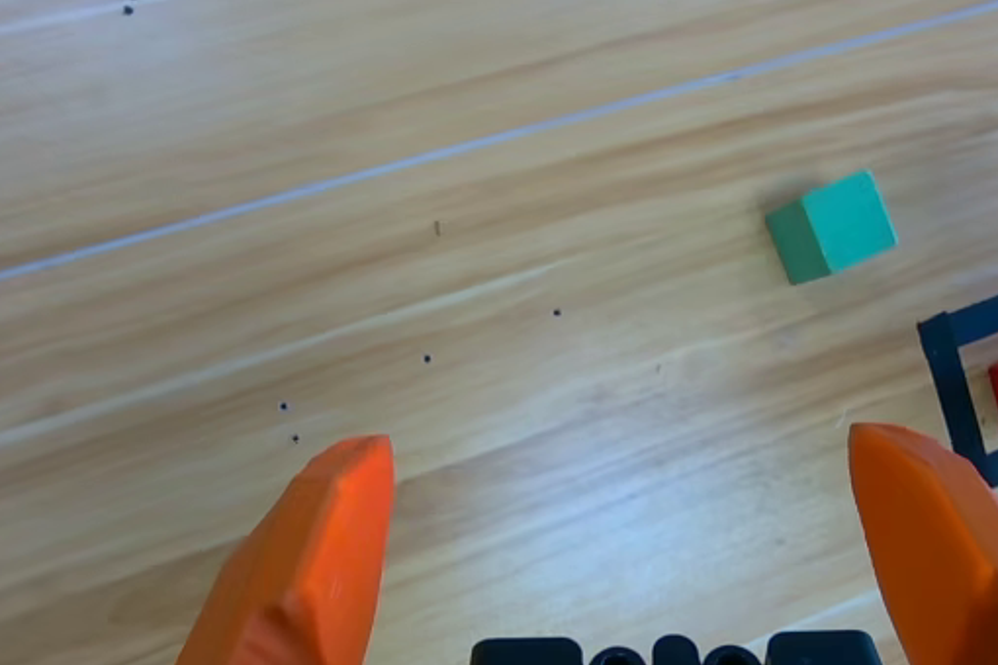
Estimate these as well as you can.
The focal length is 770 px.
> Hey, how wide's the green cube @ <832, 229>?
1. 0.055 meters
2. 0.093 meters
1
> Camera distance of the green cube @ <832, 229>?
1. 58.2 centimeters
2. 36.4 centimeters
2
